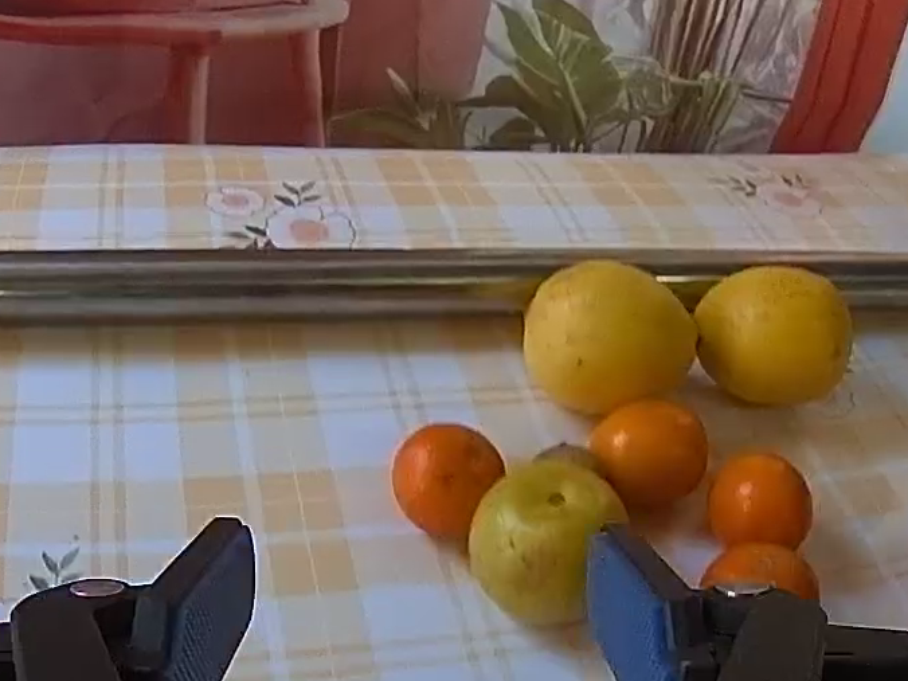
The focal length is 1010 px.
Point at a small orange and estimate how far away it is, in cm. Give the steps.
Location: (445, 472)
Endpoints: (413, 523), (470, 428)
Apparent span = sqrt((470 - 413)^2 + (523 - 428)^2) = 111 px
Actual span: about 3.3 cm
Depth = focal length * actual span / apparent span = 1010 * 3.3 / 111 = 30.0 cm
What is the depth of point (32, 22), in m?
0.708
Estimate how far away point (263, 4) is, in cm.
73.6
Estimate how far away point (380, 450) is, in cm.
33.4
